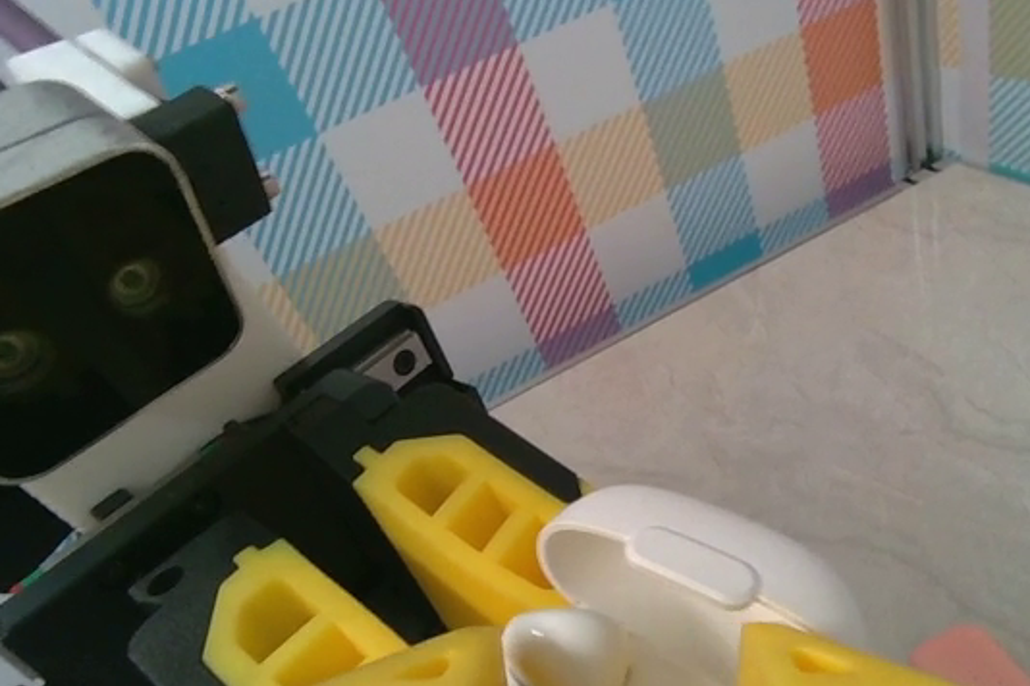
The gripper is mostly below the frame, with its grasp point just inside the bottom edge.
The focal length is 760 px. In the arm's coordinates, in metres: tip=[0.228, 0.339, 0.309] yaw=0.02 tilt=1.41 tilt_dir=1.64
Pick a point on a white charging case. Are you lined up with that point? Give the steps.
White charging case: at (670, 565)
Going straight down, the gripper lands at: (620, 665)
Error right in the image ≈ 0.009 m
Error up in the image ≈ 0.006 m
Image right, in the arm's axes = (cos(yaw), sin(yaw)) = (cos(0.02), sin(0.02)) = (1.000, 0.020)
Image up, in the arm's axes = (-sin(yaw), cos(yaw)) = (-0.020, 1.000)
Move = error right * image right + error up * image up = 0.009 * (1.000, 0.020) + 0.006 * (-0.020, 1.000) = (0.009, 0.006) m
Goal = tip + move = (0.228, 0.339) + (0.009, 0.006) = (0.237, 0.345) m
Distance to move = sqrt(0.009^2 + 0.006^2) = 0.011 m
Lined up (within 0.02 m)? 0.011 < 0.02, so yes
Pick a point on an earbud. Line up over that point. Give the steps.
Earbud: at (568, 656)
Going straight down, the gripper lands at: (620, 665)
Error right in the image ≈ -0.004 m
Error up in the image ≈ -0.003 m
Image right, in the arm's axes = (cos(yaw), sin(yaw)) = (cos(0.02), sin(0.02)) = (1.000, 0.020)
Image up, in the arm's axes = (-sin(yaw), cos(yaw)) = (-0.020, 1.000)
Move = error right * image right + error up * image up = -0.004 * (1.000, 0.020) + (-0.003) * (-0.020, 1.000) = (-0.004, -0.003) m
Goal = tip + move = (0.228, 0.339) + (-0.004, -0.003) = (0.224, 0.336) m
Distance to move = sqrt((-0.004)^2 + (-0.003)^2) = 0.005 m
Already lined up (within 0.02 m)? 0.005 < 0.02, so yes
